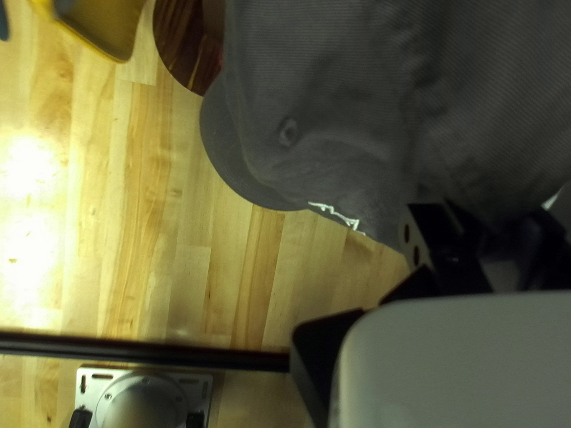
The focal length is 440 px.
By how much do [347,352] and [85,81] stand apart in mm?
540

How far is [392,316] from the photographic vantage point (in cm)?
7.5

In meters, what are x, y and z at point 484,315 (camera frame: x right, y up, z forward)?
(0.033, -0.017, 0.074)

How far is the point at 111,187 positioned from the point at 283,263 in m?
0.25

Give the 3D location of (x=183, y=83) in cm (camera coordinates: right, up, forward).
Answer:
(-12.1, 15.4, 51.8)

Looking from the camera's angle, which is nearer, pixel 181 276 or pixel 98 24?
pixel 98 24

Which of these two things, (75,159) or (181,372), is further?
(181,372)

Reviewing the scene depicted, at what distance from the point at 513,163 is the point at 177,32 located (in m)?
0.46

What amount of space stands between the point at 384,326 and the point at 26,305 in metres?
0.62

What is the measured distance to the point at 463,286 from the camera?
0.10 metres

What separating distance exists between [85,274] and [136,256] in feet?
0.23

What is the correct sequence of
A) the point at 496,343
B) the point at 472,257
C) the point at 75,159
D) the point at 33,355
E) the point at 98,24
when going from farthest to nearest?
the point at 33,355, the point at 75,159, the point at 98,24, the point at 472,257, the point at 496,343

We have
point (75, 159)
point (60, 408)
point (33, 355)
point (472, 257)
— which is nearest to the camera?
point (472, 257)

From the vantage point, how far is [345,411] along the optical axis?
0.07 meters

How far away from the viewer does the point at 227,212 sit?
0.58 meters

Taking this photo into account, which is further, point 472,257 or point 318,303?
point 318,303

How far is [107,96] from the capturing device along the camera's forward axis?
0.53m

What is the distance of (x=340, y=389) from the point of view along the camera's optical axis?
0.07 metres

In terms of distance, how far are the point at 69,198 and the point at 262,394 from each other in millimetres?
394

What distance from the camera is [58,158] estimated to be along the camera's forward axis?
53.4 cm

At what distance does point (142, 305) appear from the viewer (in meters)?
0.60

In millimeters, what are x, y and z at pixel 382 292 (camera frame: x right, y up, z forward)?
(145, -117, 657)

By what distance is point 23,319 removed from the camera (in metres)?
0.57
